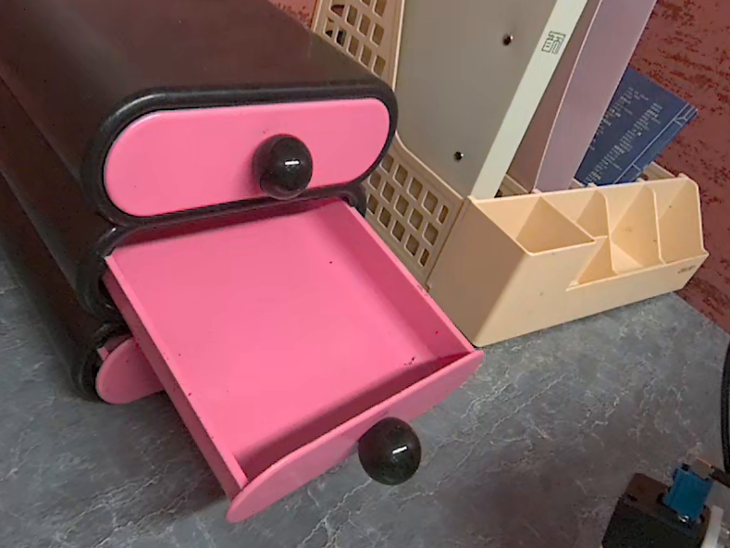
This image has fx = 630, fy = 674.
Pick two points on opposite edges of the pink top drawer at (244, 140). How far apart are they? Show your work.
Physical size ≈ 4.9 cm
Opposite edges: (239, 105), (254, 199)
Size in pixels = sqrt((254 - 239)^2 + (199 - 105)^2) = 95 px
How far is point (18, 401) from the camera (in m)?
0.362
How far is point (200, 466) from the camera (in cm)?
36.0
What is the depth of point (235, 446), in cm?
31.3
